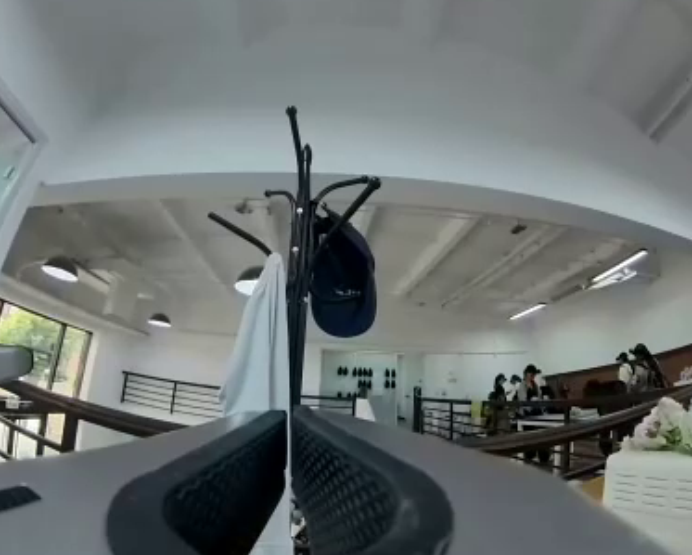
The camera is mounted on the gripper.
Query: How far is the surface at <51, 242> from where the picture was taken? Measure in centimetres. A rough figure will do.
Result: Its depth is about 326 centimetres.
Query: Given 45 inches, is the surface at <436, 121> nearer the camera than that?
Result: no
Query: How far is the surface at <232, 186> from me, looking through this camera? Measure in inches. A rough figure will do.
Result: Estimated at 55 inches.
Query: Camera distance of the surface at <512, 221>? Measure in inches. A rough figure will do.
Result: Its depth is about 129 inches.
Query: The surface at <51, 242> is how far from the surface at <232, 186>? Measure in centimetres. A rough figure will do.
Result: Roughly 492 centimetres.
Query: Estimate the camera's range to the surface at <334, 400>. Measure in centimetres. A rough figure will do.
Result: Roughly 699 centimetres from the viewpoint.
